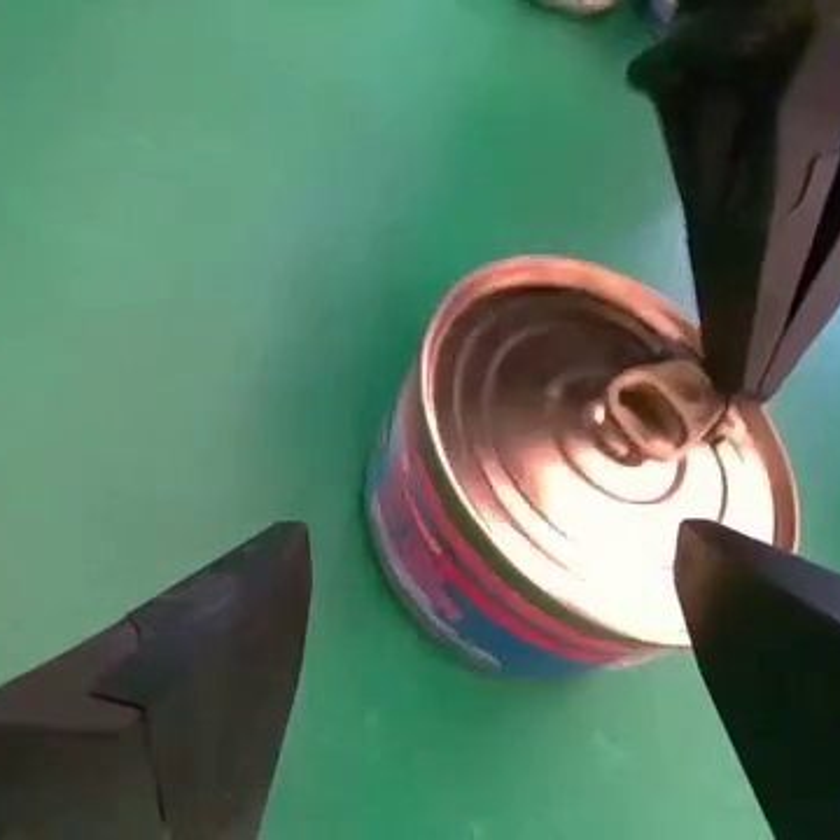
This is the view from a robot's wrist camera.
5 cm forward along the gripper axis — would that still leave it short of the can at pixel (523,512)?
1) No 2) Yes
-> 1
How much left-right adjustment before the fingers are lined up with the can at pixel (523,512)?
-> right: 0.6 cm
